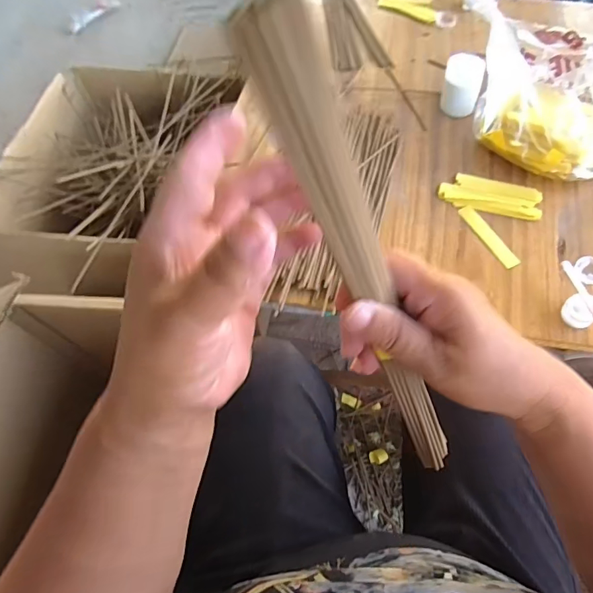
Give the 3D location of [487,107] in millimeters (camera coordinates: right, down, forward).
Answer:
(281, -268, 621)

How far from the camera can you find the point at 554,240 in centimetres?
53.3

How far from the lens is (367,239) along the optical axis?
194 millimetres

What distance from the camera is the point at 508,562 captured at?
345mm

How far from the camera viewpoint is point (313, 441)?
453 millimetres

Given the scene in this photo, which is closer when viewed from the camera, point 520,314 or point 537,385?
point 537,385

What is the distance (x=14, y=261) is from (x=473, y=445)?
0.67 meters

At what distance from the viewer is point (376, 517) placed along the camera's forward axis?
753mm

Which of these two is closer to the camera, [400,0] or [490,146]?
[490,146]

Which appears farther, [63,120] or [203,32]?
[203,32]

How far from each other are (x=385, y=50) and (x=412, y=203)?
0.35 metres

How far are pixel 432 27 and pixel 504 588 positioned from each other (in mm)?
906

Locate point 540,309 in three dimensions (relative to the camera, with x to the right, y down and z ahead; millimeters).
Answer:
(295, 16, 479)

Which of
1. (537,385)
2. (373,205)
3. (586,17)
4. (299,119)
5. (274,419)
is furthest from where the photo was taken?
(586,17)

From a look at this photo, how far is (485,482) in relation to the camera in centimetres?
39.4

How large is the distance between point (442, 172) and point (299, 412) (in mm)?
399

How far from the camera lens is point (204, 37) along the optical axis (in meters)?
1.67

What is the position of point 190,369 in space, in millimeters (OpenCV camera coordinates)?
(-40, 31, 183)

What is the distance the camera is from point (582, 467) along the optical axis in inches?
8.08

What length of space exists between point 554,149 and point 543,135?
0.03m

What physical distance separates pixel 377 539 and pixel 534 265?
37.7 centimetres

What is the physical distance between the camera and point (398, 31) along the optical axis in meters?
0.82

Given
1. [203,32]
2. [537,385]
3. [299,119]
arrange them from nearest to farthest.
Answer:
[299,119] < [537,385] < [203,32]
